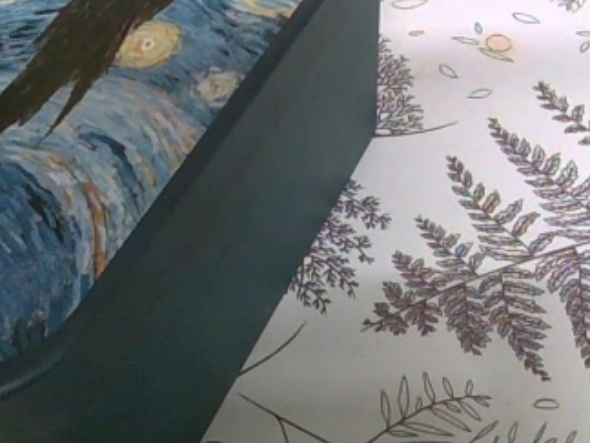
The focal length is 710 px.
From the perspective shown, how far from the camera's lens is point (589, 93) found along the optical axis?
200 mm

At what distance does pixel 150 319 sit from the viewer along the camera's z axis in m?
0.109

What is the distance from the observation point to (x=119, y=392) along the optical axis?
11.3 cm

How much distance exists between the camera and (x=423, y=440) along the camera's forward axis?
0.504ft

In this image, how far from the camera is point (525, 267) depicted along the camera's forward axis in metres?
0.173

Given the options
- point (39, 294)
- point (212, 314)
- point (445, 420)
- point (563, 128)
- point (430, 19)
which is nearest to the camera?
point (39, 294)

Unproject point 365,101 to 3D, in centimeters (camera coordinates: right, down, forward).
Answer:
(1.7, -3.0, 17.6)

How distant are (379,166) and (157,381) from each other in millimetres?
93

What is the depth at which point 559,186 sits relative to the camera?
0.606 feet

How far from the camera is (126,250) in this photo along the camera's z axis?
0.316 ft

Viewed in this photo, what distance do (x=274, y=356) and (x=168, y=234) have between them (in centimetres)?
7.1

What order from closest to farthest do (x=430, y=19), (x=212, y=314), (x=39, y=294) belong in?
(x=39, y=294) < (x=212, y=314) < (x=430, y=19)

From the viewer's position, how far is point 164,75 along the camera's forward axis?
11.1cm

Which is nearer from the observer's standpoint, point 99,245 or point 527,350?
point 99,245

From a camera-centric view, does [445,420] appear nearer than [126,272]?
No

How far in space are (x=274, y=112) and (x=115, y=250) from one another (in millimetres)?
38

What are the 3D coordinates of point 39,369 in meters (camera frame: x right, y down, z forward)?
(-0.032, 0.018, 0.089)

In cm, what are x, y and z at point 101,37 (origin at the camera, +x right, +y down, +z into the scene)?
(-3.3, -3.1, 11.7)

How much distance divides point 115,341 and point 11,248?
19mm

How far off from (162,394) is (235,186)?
40 mm

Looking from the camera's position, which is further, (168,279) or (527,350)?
(527,350)

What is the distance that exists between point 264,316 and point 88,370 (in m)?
0.073

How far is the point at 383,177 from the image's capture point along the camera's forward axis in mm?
190
